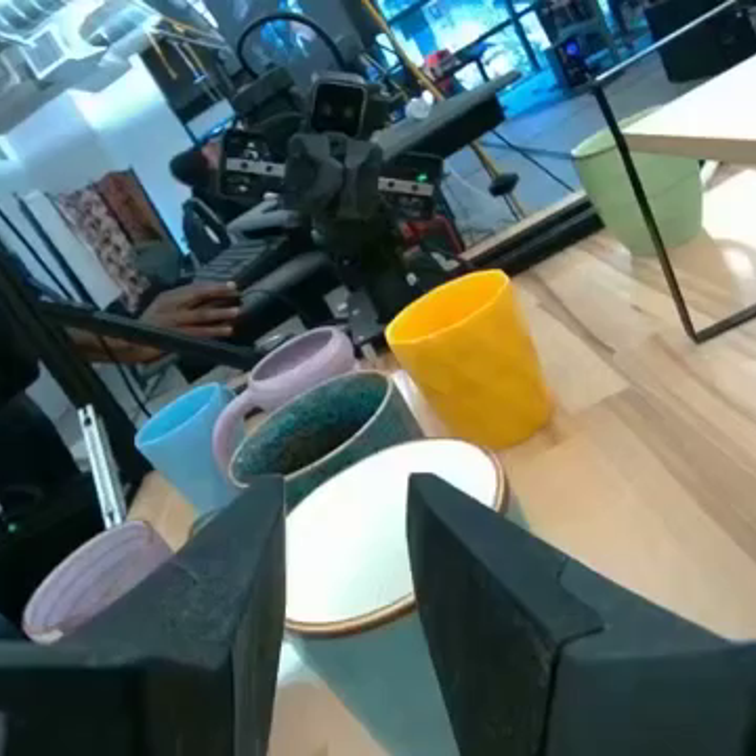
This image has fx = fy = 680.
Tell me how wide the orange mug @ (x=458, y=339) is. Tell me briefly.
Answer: The orange mug @ (x=458, y=339) has a width of 3.0 inches.
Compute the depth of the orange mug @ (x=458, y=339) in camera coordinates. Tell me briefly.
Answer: The camera depth at the orange mug @ (x=458, y=339) is 16.7 inches.
